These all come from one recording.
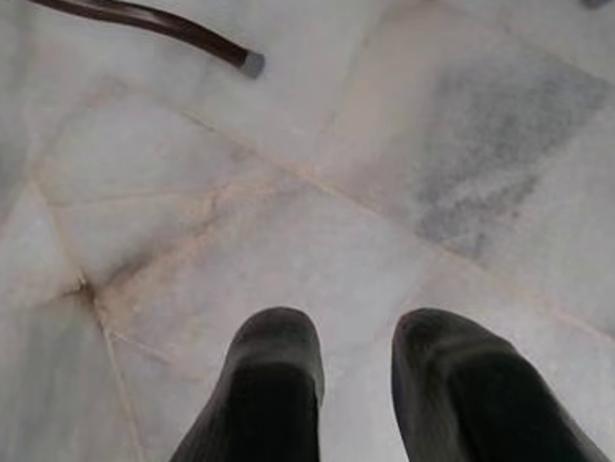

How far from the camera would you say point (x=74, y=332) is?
66.5 cm
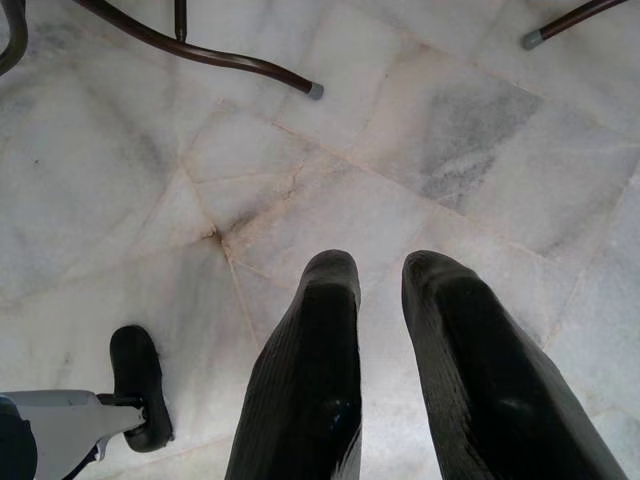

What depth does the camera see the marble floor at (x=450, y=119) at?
70.3 cm
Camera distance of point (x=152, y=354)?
64.9 cm
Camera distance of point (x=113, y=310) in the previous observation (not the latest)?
67.2 cm
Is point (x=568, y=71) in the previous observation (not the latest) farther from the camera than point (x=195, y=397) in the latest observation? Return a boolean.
True
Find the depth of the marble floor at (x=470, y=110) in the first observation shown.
74.5 cm
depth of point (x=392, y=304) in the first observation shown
68.7 cm
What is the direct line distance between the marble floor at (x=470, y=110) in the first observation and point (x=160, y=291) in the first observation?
38.7 cm
